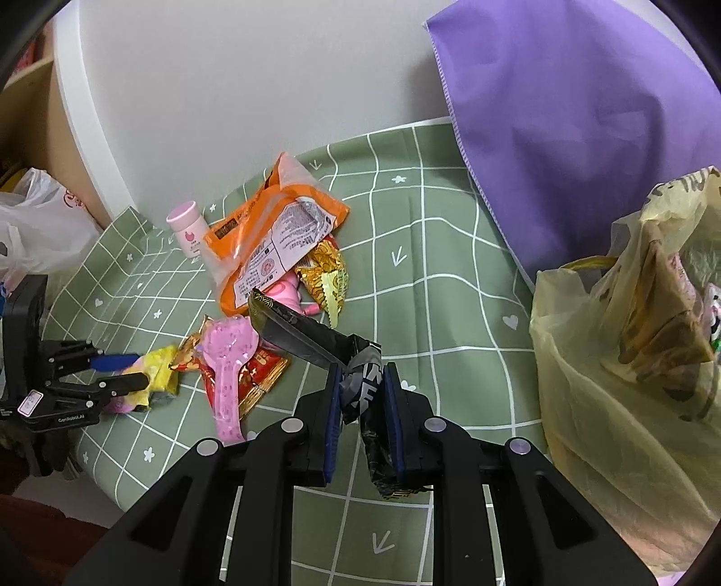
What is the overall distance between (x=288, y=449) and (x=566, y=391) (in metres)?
0.116

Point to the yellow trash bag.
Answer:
[631,351]

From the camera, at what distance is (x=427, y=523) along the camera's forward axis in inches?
4.41

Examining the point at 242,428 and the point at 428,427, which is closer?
the point at 428,427

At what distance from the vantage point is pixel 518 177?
0.642 feet

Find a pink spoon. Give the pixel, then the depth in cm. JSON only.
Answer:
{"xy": [227, 360], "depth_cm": 17.7}

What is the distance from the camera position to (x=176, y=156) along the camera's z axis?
308mm

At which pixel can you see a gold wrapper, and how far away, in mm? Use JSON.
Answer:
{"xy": [326, 275], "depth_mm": 197}

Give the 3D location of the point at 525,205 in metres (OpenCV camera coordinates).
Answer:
(0.143, -0.085, 0.202)

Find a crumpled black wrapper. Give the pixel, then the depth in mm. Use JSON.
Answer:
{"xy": [311, 338], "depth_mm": 121}

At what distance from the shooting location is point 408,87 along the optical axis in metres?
0.225

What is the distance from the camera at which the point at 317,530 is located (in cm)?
11.6

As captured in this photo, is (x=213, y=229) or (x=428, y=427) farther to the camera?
(x=213, y=229)

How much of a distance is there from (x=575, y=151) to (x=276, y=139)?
12.59 inches

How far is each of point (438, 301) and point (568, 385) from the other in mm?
96

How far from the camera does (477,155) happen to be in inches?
7.65

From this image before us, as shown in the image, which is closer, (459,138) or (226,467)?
(226,467)

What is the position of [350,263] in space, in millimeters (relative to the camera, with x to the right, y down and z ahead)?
(-9, -33, 232)

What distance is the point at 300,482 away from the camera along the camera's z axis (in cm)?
6.5

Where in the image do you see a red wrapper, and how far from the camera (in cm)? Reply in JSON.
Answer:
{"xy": [261, 374], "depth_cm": 18.5}

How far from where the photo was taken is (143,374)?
188mm

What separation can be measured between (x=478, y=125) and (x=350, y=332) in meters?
0.200
